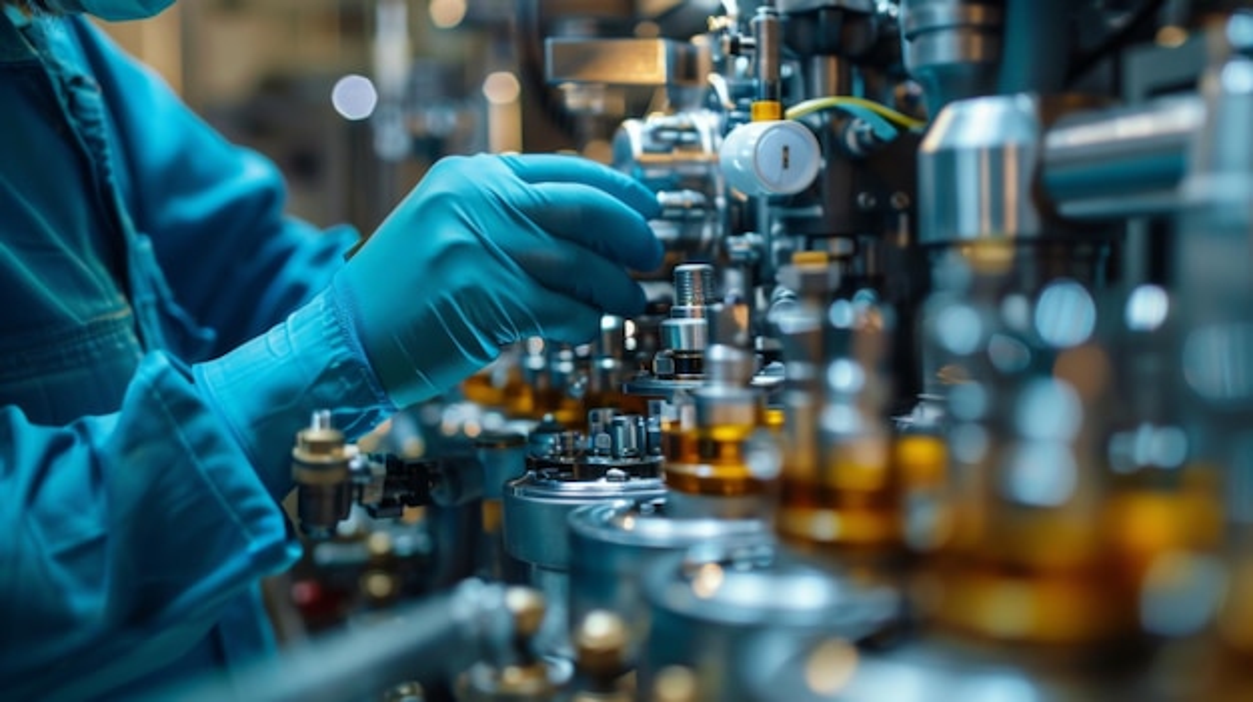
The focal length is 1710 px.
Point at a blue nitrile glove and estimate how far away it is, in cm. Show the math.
Position in the image: (497, 265)
Endpoints: (353, 325), (653, 197)
Size in pixels = √((653 − 353)² + (325 − 197)²) = 326 px
Actual size ≈ 18.5 cm
Depth = focal length × actual size ÷ size in pixels = 1710 × 18.5 ÷ 326 = 97.0 cm
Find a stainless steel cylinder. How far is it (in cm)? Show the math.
Position in the image: (633, 555)
Endpoints: (571, 581), (759, 519)
Size in pixels = √((759 − 571)² + (581 − 519)²) = 198 px
Actual size ≈ 8.2 cm
Depth = focal length × actual size ÷ size in pixels = 1710 × 8.2 ÷ 198 = 70.8 cm
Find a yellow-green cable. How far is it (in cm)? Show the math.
Position in the image: (853, 103)
Endpoints: (787, 109), (925, 123)
Size in pixels = √((925 − 787)² + (123 − 109)²) = 139 px
Actual size ≈ 7.4 cm
Depth = focal length × actual size ÷ size in pixels = 1710 × 7.4 ÷ 139 = 91.0 cm
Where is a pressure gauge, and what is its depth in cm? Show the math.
Position in the image: (769, 159)
Endpoints: (719, 161), (819, 155)
Size in pixels = √((819 − 719)² + (161 − 155)²) = 100 px
Actual size ≈ 5.2 cm
Depth = focal length × actual size ÷ size in pixels = 1710 × 5.2 ÷ 100 = 88.9 cm
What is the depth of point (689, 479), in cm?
70.8
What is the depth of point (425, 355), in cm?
96.7
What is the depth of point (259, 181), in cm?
132.2
